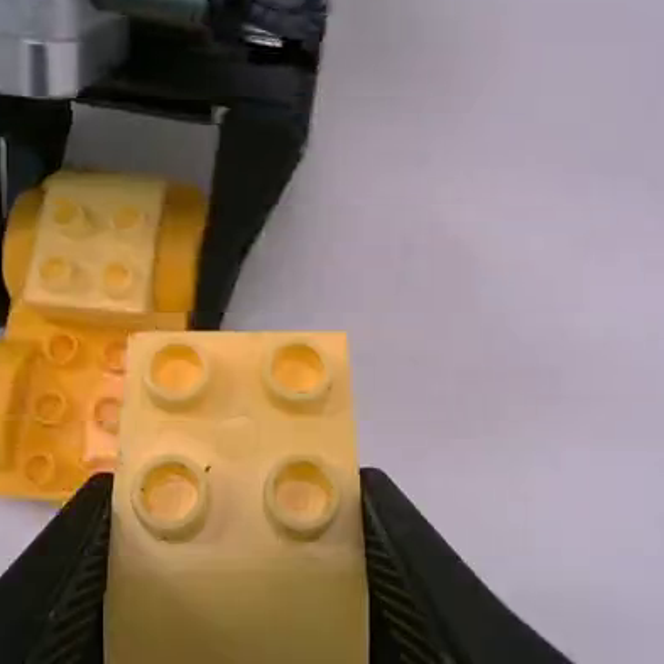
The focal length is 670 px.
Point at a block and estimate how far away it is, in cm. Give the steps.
Location: (235, 563)
Edges: (114, 498), (359, 498)
Span in the image = 359 - 114 = 245 px
True span ~ 3.1 cm
Distance = focal length * true span / span in the image = 670 * 3.1 / 245 = 8.5 cm
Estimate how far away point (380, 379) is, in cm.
22.0
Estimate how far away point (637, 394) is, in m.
0.231
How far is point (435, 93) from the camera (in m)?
0.271
